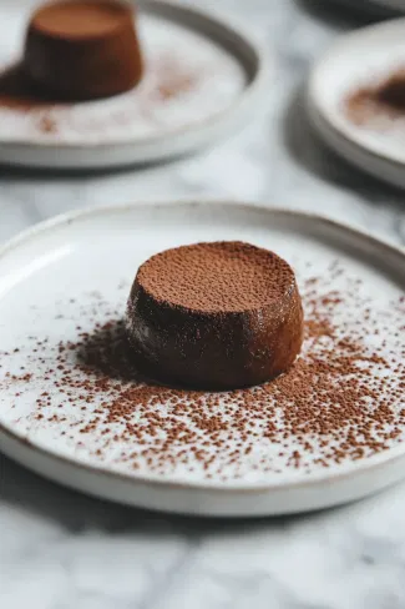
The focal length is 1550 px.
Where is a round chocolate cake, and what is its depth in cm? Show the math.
Location: (214, 316)
Edges: (126, 320), (302, 312)
Size in the image = √((302 − 126)² + (320 − 312)²) = 176 px
Physical size ≈ 7.5 cm
Depth = focal length × physical size ÷ size in the image = 1550 × 7.5 ÷ 176 = 66.1 cm
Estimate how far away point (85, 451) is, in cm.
61.4
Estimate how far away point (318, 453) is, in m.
0.62
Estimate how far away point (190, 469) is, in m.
0.61
